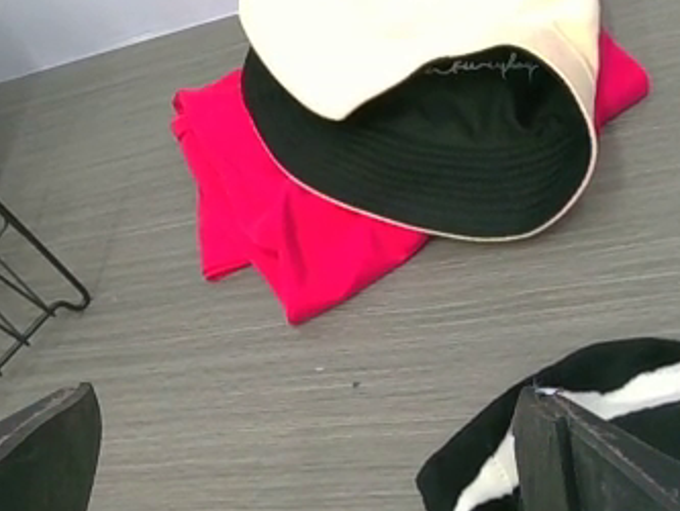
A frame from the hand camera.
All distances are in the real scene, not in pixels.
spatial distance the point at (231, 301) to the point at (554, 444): 38 cm.
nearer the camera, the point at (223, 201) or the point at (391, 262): The point at (391, 262).
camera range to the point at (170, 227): 56 cm.
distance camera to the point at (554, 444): 13 cm.
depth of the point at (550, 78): 45 cm.
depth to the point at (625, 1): 51 cm.
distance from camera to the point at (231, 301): 50 cm.
